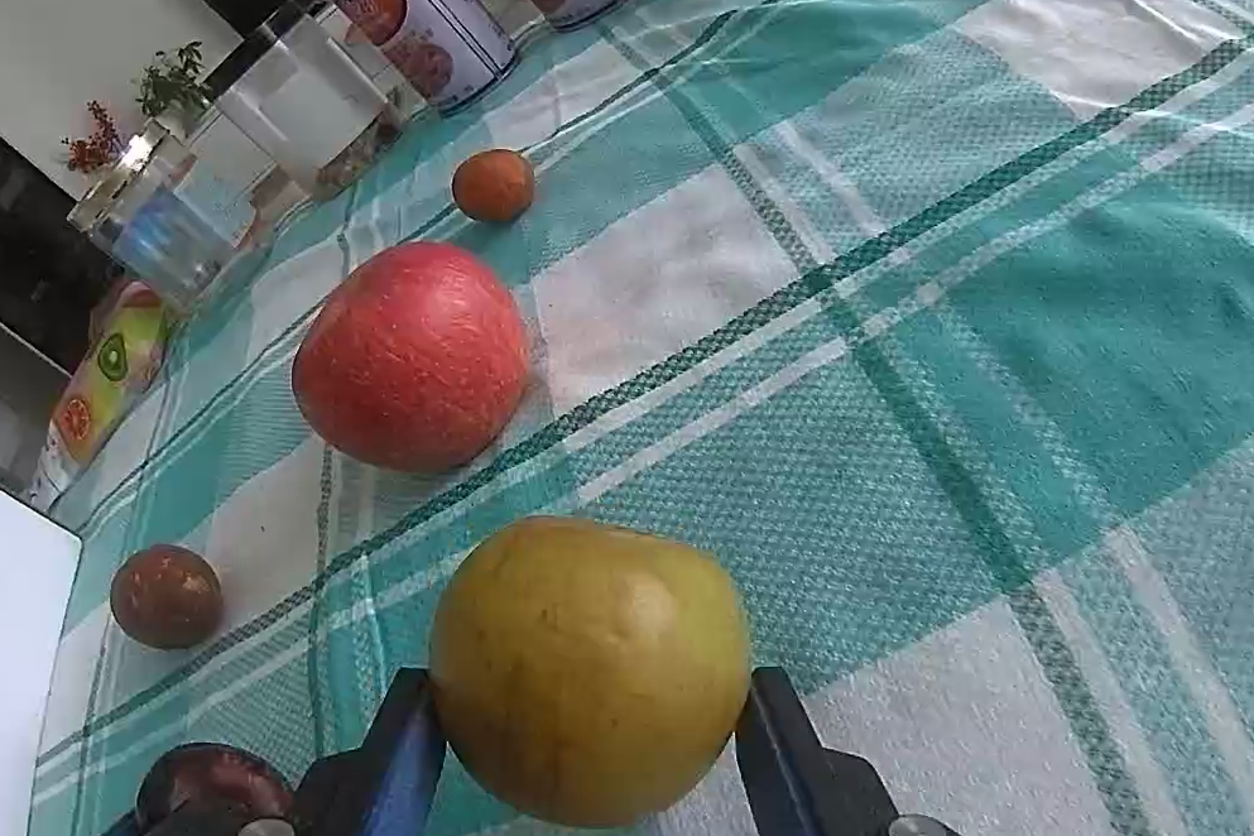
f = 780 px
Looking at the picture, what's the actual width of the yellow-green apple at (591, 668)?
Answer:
Around 4.5 centimetres
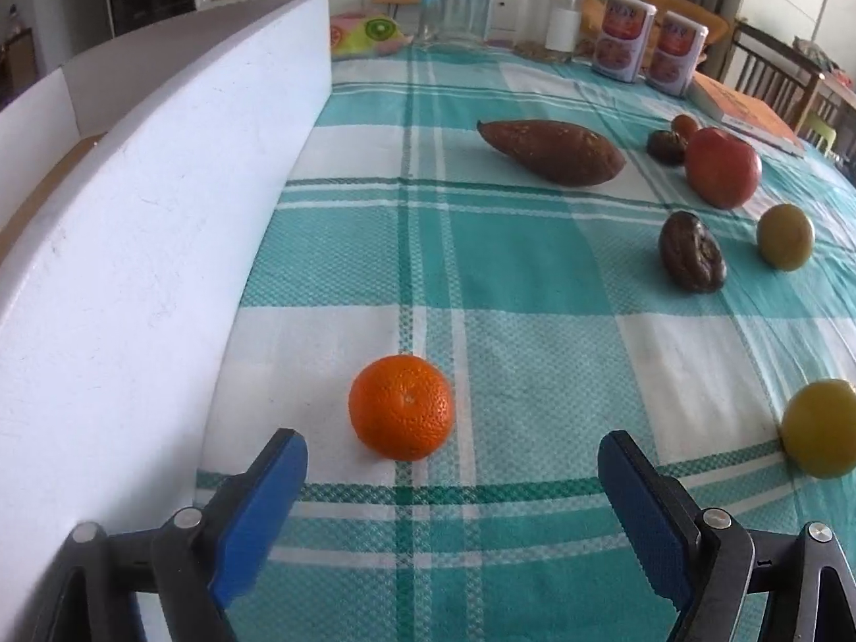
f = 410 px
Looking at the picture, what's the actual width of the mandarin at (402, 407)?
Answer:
Around 3.4 centimetres
